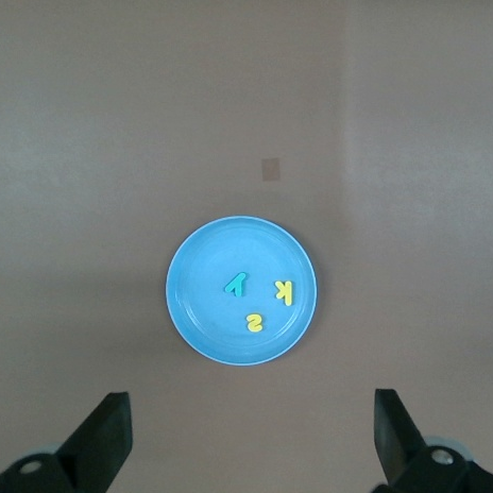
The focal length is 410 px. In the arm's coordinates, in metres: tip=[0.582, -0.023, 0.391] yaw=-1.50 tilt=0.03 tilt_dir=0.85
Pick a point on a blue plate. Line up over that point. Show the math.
Blue plate: pixel (204, 324)
Where the gripper would land: (280, 270)
Offset right in the image: about -0.105 m
Offset up in the image: about -0.072 m
Image right, in the arm's axes = (cos(yaw), sin(yaw)) = (cos(-1.50), sin(-1.50)) = (0.071, -0.997)
Image up, in the arm's axes = (-sin(yaw), cos(yaw)) = (0.997, 0.071)
Move = offset right * image right + offset up * image up = -0.105 * (0.071, -0.997) + (-0.072) * (0.997, 0.071) = (-0.079, 0.100) m
New position = tip + move = (0.582, -0.023) + (-0.079, 0.100) = (0.503, 0.077) m
Distance to move = sqrt((-0.079)^2 + 0.100^2) = 0.127 m
Lined up before moving (within 0.02 m)? 0.127 >= 0.02, so no
